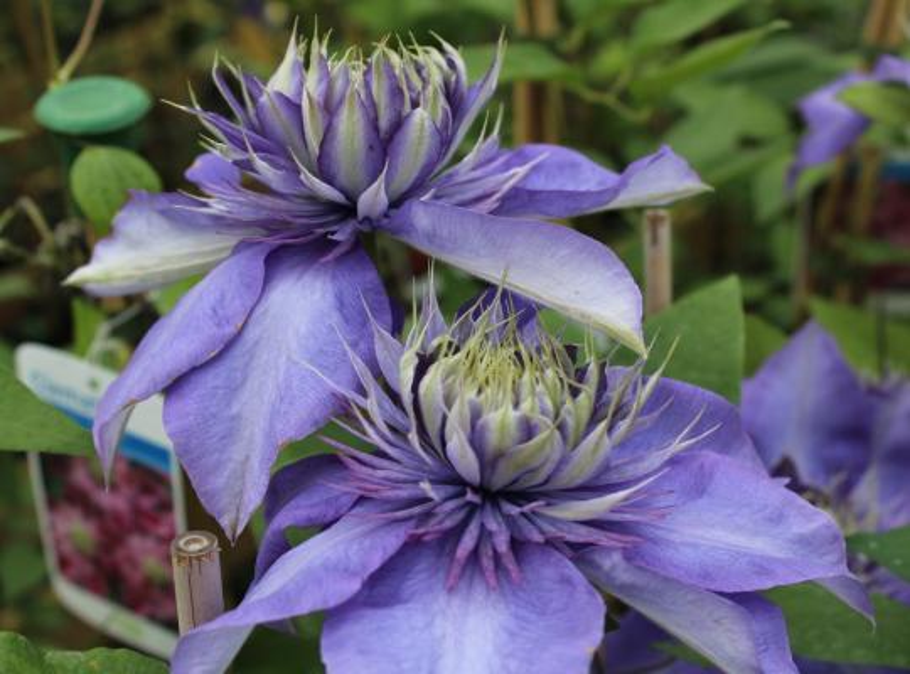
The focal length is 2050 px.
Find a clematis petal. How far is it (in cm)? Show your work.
Position in the image: (275, 378)
Edge pixels: (198, 492), (359, 250)
Span in pixels = √((359 - 198)² + (492 - 250)²) = 291 px
Physical span ≈ 5.4 cm
Depth = focal length × physical span / span in pixels = 2050 × 5.4 / 291 = 38.0 cm
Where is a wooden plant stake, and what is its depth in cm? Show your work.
Position in the image: (658, 260)
Edge pixels: (658, 209), (658, 310)
Span in pixels = 310 - 209 = 101 px
Physical span ≈ 2.3 cm
Depth = focal length × physical span / span in pixels = 2050 × 2.3 / 101 = 46.7 cm
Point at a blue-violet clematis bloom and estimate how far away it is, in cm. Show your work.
Position in the image: (317, 260)
Edge pixels: (95, 422), (666, 149)
Span in pixels = √((666 - 95)² + (422 - 149)²) = 633 px
Physical span ≈ 12.3 cm
Depth = focal length × physical span / span in pixels = 2050 × 12.3 / 633 = 39.8 cm
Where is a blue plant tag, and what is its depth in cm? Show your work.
Position in the image: (113, 516)
Edge pixels: (63, 351), (147, 651)
Span in pixels = √((147 - 63)² + (651 - 351)²) = 312 px
Physical span ≈ 7.8 cm
Depth = focal length × physical span / span in pixels = 2050 × 7.8 / 312 = 51.2 cm
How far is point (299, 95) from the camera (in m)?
0.405
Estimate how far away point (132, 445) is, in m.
0.498
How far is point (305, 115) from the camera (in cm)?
39.6
